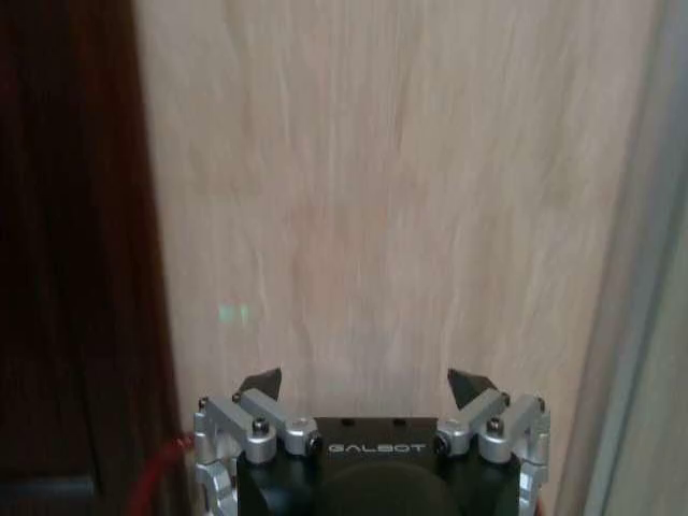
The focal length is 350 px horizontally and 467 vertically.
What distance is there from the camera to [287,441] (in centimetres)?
13.3

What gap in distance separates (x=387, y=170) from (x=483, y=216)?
109 mm

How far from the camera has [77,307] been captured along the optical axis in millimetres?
481

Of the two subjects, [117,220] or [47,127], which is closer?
[117,220]

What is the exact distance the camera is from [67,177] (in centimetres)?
43.8

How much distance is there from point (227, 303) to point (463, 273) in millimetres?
260

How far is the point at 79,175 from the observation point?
0.44 m

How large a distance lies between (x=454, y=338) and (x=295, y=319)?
181 millimetres

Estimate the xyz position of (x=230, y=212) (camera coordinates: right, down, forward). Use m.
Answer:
(-0.122, -0.040, 0.358)

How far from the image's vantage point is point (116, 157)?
32.0cm

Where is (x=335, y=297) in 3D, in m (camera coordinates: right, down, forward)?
(-0.014, 0.028, 0.382)

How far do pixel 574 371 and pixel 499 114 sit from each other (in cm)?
25.0

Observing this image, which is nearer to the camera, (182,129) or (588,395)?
(182,129)

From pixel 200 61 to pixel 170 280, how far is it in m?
0.17

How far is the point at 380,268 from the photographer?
0.38 metres

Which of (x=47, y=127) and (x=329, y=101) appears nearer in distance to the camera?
(x=329, y=101)

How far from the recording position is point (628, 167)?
14.30 inches

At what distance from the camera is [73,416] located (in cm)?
52.3

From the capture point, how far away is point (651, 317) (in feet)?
1.19

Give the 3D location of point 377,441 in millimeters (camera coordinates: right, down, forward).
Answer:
(11, 53, 138)

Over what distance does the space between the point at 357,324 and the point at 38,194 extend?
0.43 metres
